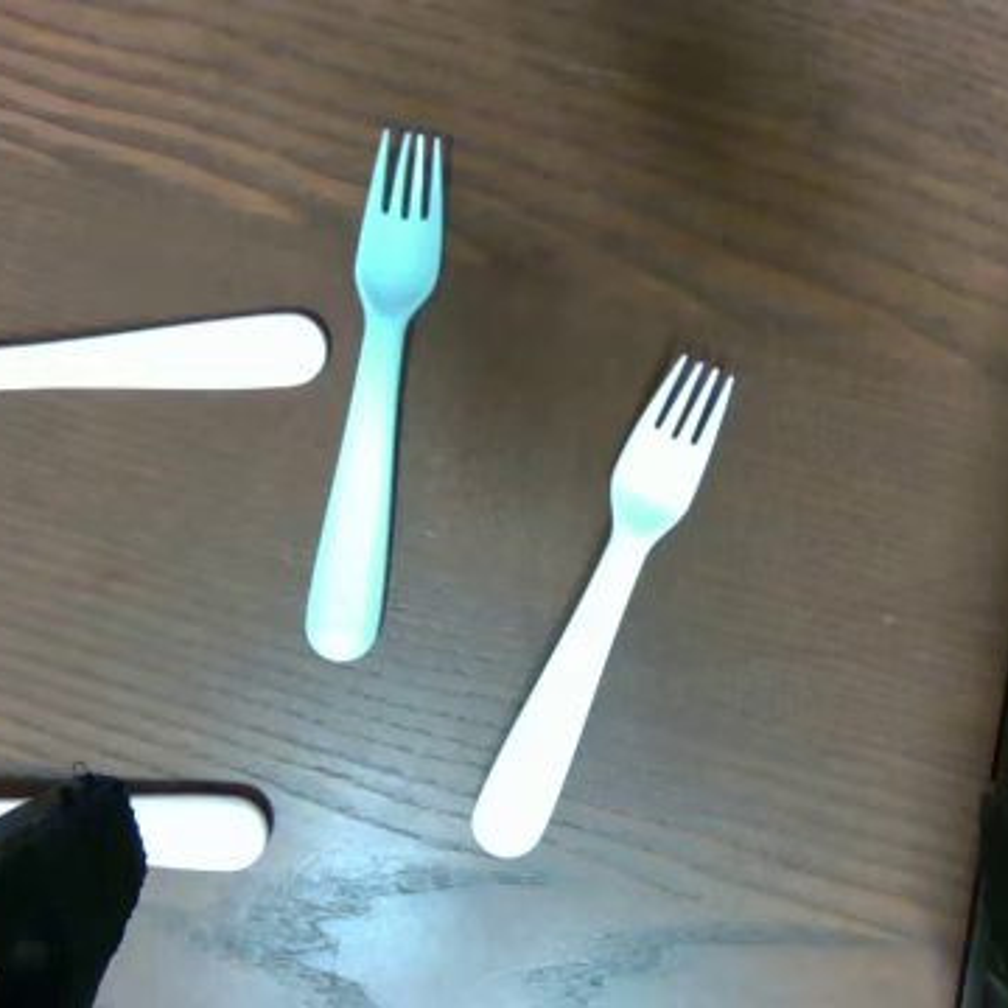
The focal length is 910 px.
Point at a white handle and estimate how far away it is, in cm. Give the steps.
Location: (516, 807)
Edge pixels: (495, 855), (624, 533)
Apparent size = sqrt((624 - 495)^2 + (855 - 533)^2) = 347 px
True size: about 10.7 cm
Distance from the camera = focal length * true size / apparent size = 910 * 10.7 / 347 = 28.1 cm
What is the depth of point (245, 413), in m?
0.281
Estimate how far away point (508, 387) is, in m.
0.285
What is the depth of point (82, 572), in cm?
27.7
